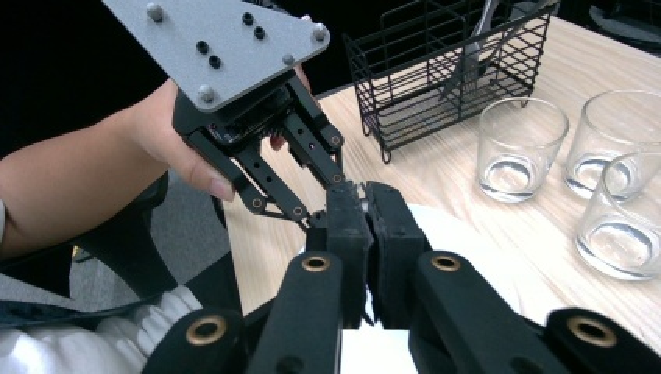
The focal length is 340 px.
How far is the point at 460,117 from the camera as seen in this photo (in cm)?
40.9

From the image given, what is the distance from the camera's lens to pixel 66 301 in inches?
47.73

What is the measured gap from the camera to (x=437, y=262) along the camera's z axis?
2.89 inches

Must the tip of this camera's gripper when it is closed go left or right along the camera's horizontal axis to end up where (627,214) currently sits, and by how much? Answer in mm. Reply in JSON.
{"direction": "right", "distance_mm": 199}

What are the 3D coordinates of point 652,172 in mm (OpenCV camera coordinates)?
(256, -12, 267)

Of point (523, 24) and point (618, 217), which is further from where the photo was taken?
point (523, 24)

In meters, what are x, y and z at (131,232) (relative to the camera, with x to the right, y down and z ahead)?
(-0.238, 0.055, 0.406)

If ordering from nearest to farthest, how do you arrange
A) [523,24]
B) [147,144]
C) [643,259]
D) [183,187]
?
[147,144] → [643,259] → [523,24] → [183,187]

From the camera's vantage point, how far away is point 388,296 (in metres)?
0.080

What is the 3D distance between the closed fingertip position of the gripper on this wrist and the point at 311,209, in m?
0.298

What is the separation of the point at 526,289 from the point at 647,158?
0.453ft

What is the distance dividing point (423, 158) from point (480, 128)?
0.356 feet

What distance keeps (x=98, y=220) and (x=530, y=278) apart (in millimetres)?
402

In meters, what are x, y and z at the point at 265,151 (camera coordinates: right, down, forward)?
(-0.094, -0.053, 0.500)

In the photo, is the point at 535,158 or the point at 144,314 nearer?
the point at 535,158

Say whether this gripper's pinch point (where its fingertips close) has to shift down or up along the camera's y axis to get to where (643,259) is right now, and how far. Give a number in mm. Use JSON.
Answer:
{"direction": "down", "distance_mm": 45}

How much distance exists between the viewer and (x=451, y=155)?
41.4 centimetres

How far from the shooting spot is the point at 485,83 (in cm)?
47.4

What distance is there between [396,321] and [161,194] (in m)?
0.405

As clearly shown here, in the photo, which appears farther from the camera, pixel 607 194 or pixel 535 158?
pixel 535 158

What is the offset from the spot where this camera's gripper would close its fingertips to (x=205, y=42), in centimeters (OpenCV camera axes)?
(-5.5, -6.2, 1.2)

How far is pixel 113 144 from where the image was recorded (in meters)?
0.262

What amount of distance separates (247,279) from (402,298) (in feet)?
1.029

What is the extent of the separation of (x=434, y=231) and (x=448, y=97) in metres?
0.230

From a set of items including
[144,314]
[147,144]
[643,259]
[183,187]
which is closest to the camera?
[147,144]

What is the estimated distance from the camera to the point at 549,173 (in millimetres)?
364

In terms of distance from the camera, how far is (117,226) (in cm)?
39.2
